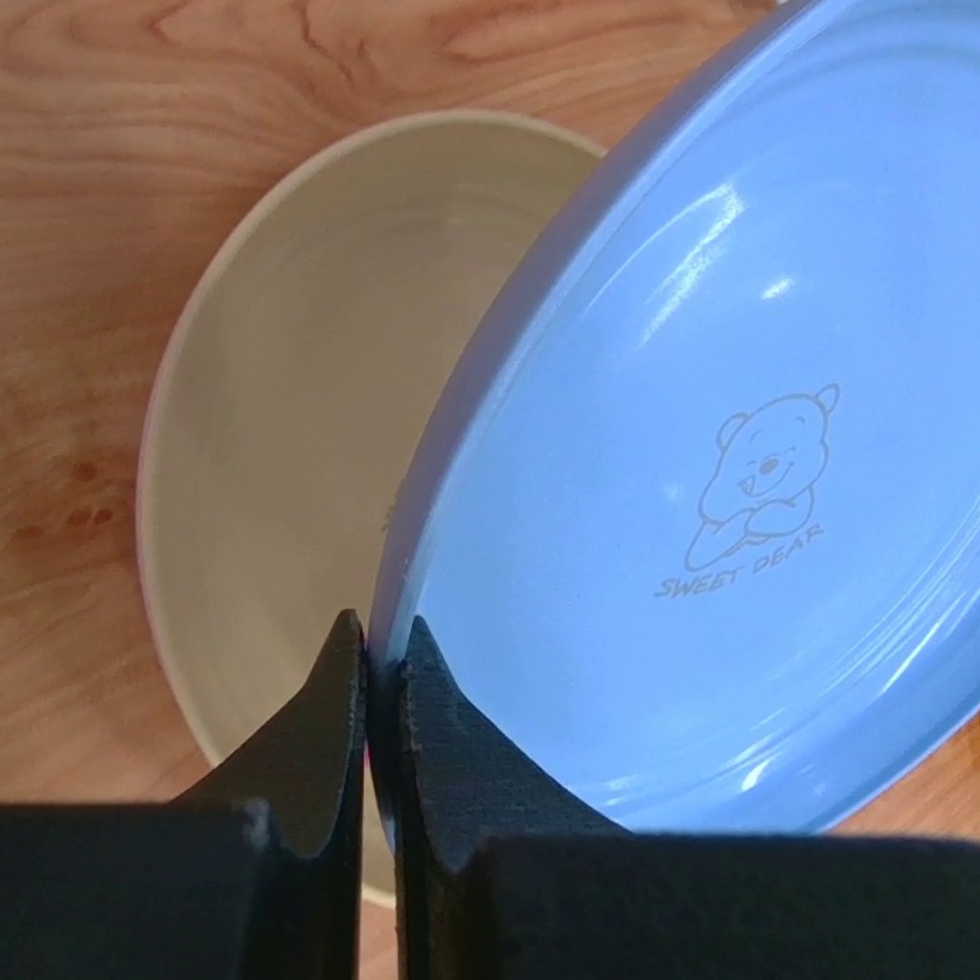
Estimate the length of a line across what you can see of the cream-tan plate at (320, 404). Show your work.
True span ≈ 15.3 cm
Edge pixels: (169, 683), (452, 110)
Apparent span = √((452 - 169)² + (683 - 110)²) = 639 px
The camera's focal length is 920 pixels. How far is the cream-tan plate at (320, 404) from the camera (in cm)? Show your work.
Distance = focal length × true span / apparent span = 920 × 15.3 / 639 = 22.0 cm
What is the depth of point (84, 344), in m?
0.216
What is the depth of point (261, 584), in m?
0.232
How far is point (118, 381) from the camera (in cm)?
22.0
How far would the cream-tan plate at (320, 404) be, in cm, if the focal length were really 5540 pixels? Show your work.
Distance = focal length × true span / apparent span = 5540 × 15.3 / 639 = 132.6 cm
